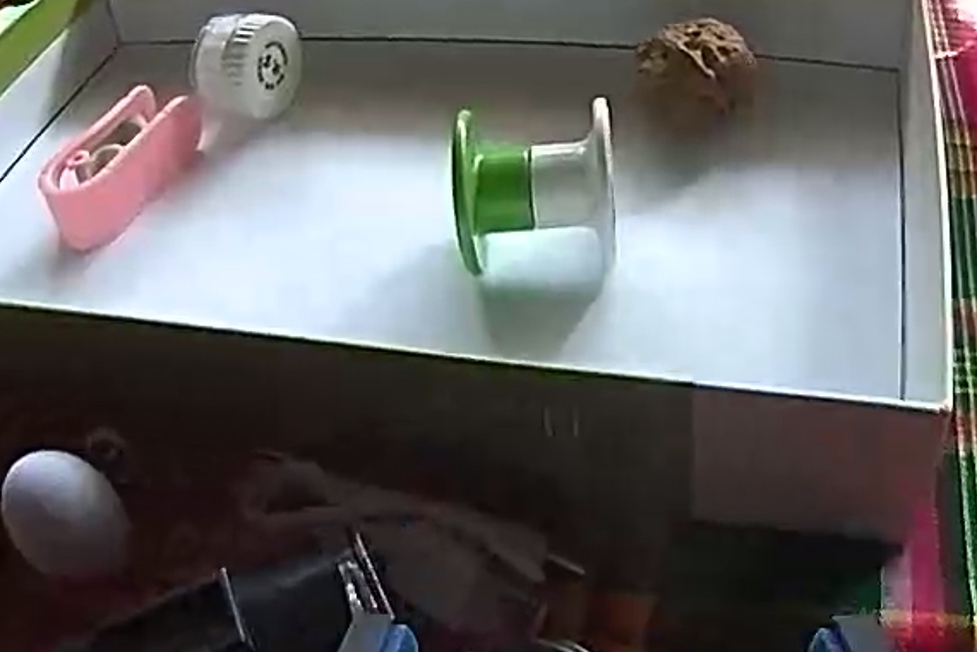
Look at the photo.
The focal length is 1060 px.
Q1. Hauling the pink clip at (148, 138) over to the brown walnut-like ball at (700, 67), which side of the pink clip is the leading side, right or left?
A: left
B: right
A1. B

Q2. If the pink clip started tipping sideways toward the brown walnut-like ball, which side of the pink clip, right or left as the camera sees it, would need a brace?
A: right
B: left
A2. A

